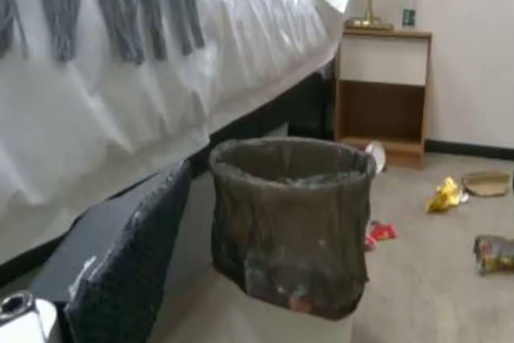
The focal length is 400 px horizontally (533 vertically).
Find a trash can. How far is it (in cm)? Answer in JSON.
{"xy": [292, 196], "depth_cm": 47.7}
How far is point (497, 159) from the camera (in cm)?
177.9
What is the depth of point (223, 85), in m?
0.749
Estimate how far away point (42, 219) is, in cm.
41.0
